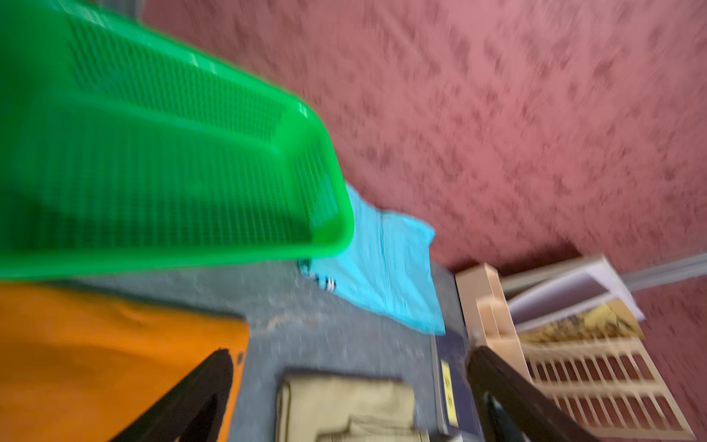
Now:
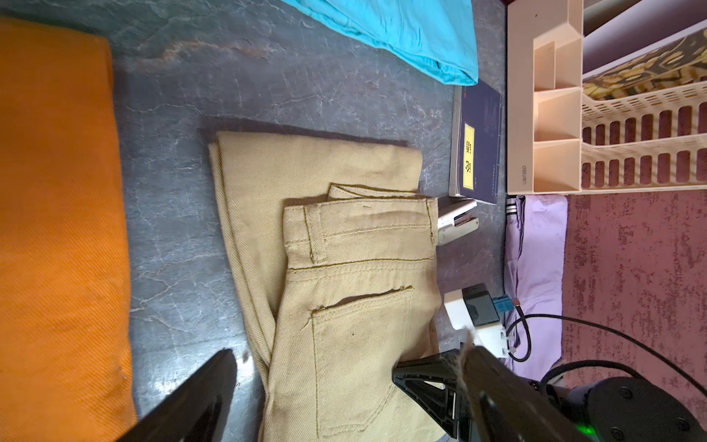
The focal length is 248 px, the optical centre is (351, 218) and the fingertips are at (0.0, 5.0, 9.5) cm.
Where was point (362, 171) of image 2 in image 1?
[371, 405]
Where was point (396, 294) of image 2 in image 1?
out of view
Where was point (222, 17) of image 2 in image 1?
[300, 301]
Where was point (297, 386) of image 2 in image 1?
out of view
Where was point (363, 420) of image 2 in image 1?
out of view
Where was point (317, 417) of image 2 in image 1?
out of view
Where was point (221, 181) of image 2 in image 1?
[286, 418]
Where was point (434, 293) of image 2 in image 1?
out of view
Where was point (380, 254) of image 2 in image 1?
out of view
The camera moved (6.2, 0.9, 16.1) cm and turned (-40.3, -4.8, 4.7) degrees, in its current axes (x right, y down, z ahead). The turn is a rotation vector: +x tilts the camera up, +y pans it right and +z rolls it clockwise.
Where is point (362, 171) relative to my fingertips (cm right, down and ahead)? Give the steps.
Same point in image 1: (371, 405)
Lens distortion: small, but non-square pixels can throw off triangulation
Depth by eye: about 26.9 cm
Right of the camera: about 1.2 cm
Down from the camera: about -4.8 cm
Offset = (right, down, depth) - fingertips = (1.2, -4.8, 26.9) - (0.0, 5.0, 9.5) = (1.2, -9.8, 17.4) cm
Between the fingers? no
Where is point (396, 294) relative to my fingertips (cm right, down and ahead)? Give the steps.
Same point in image 1: out of view, so can't triangulate
Depth by eye: about 28.0 cm
Right of the camera: about 5.1 cm
Down from the camera: about 8.1 cm
Offset = (right, down, depth) - fingertips = (5.1, 8.1, 28.0) - (0.0, 5.0, 9.5) = (5.1, 3.1, 18.5) cm
Between the fingers? no
